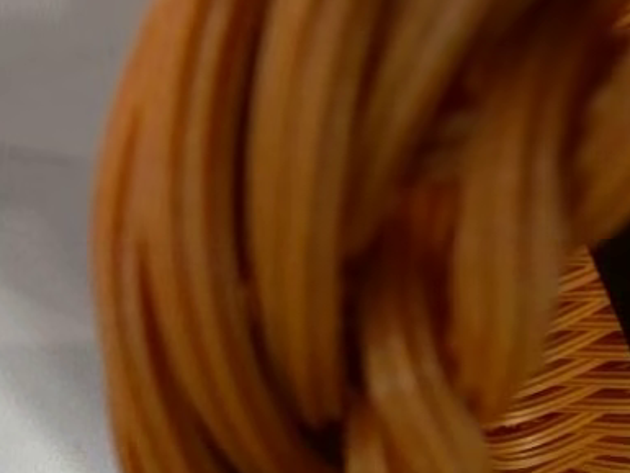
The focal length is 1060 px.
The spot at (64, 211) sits 0.135m from the camera.
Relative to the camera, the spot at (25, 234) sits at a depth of 0.135m.
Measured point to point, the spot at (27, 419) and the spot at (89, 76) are 0.062m apart.
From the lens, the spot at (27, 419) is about 0.158m away.
